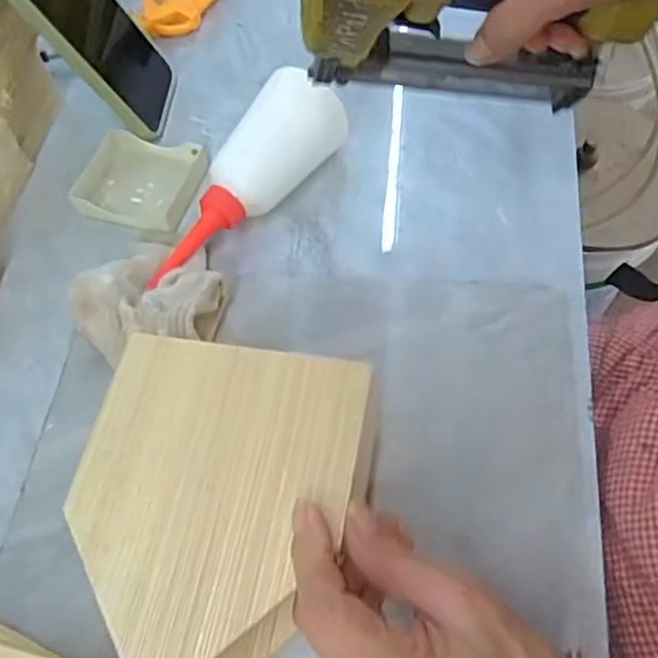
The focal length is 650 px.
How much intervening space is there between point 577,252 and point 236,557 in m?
0.306

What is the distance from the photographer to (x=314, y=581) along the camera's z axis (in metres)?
0.233

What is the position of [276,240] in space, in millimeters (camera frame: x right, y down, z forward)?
(-36, -61, 456)

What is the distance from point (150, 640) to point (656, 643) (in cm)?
24.1

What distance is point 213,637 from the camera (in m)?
0.248

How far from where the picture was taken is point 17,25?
0.443 metres

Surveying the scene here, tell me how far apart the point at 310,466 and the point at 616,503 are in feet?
0.599

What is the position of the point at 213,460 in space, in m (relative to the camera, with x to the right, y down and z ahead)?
(-0.050, 0.057, 0.286)

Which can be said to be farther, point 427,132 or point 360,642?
point 427,132

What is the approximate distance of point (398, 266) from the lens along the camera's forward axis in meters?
0.436

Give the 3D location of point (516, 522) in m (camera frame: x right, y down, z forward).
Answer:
(0.101, 0.105, 0.341)

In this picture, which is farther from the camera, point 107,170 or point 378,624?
point 107,170

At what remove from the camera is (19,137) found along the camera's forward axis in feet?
1.596

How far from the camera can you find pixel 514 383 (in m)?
0.375

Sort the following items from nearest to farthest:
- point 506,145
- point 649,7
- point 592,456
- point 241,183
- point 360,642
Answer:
point 360,642 → point 649,7 → point 592,456 → point 241,183 → point 506,145

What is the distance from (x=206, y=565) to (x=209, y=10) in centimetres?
49.5

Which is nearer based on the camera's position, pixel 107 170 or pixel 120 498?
pixel 120 498

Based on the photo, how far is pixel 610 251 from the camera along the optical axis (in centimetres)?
90.4

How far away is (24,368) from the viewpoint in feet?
1.387

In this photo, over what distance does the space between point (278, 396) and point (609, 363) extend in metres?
0.245

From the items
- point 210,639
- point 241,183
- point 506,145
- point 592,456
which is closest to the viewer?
point 210,639

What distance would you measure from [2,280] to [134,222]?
0.308 feet

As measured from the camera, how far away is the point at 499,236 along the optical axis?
17.52 inches
